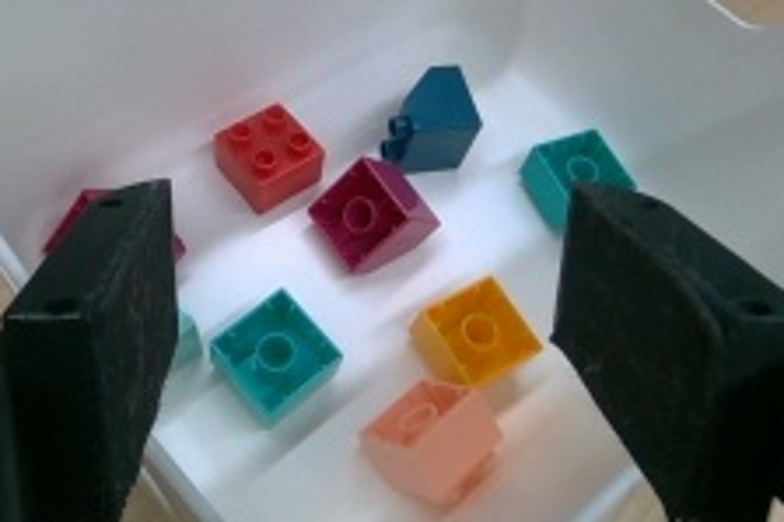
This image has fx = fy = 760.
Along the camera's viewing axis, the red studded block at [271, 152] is 28.8cm out.
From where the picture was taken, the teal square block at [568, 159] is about 31.0cm away.
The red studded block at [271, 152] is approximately 3.5cm in width.
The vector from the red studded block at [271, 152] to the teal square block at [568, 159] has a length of 12.3cm.
